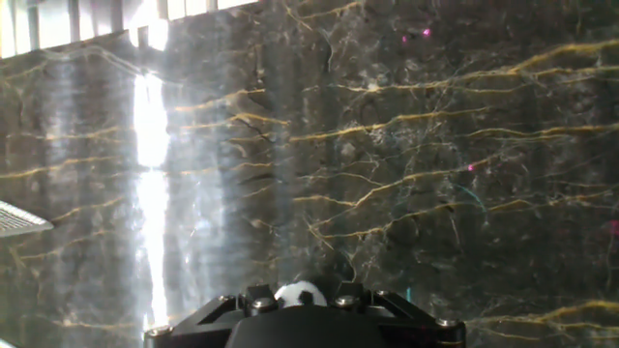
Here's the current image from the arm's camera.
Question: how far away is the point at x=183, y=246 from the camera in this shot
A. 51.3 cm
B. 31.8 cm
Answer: B. 31.8 cm

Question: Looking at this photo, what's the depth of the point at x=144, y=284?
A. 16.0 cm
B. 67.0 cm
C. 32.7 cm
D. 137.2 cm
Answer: C. 32.7 cm

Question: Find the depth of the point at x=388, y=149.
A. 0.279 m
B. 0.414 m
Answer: A. 0.279 m

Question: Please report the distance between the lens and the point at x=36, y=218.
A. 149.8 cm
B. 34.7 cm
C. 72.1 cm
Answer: B. 34.7 cm

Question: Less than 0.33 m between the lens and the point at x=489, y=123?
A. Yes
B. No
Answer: A. Yes

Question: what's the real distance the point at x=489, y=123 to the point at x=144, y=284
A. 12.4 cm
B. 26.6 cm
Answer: B. 26.6 cm

